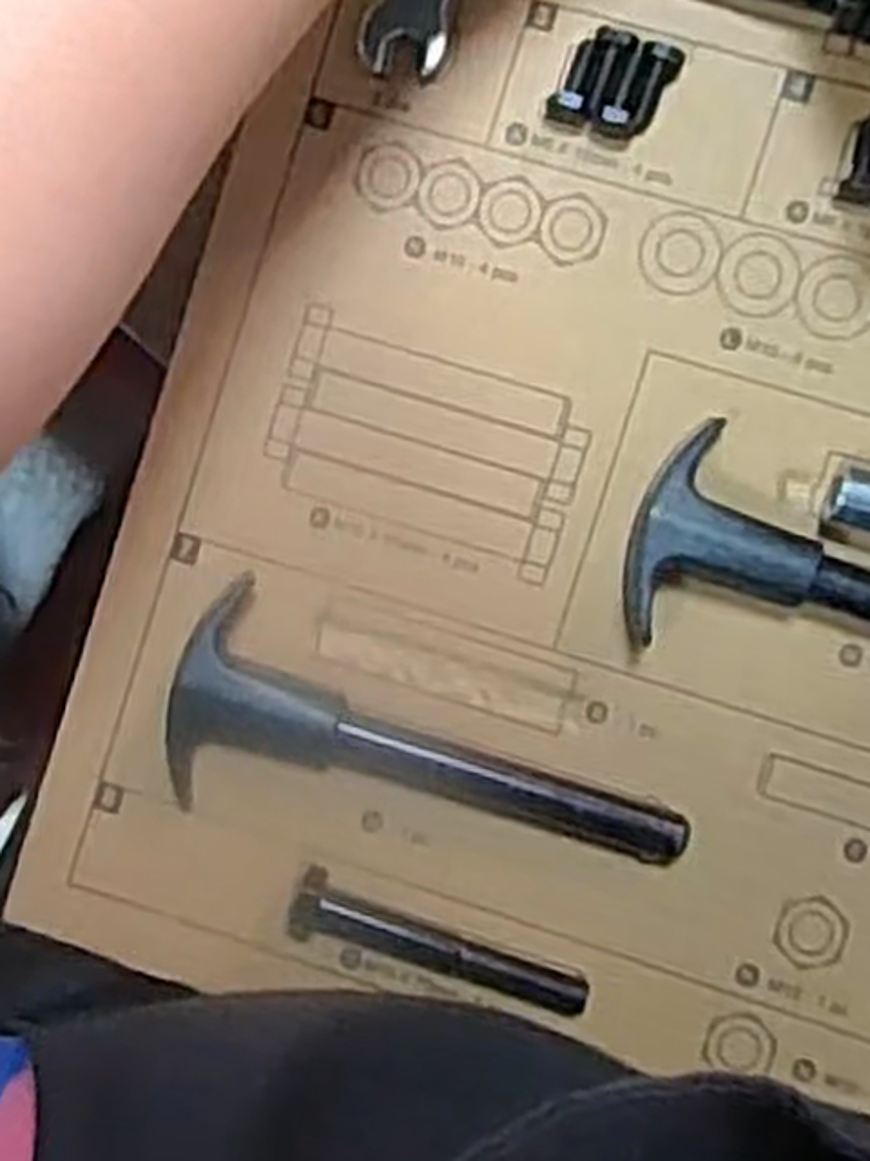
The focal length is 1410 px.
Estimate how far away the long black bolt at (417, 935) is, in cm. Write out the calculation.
Edges: (293, 898), (590, 986)
Actual span ~ 7.7 cm
Apparent span = sqrt((590 - 293)**2 + (986 - 898)**2) = 310 px
Depth = focal length * actual span / apparent span = 1410 * 7.7 / 310 = 35.0 cm
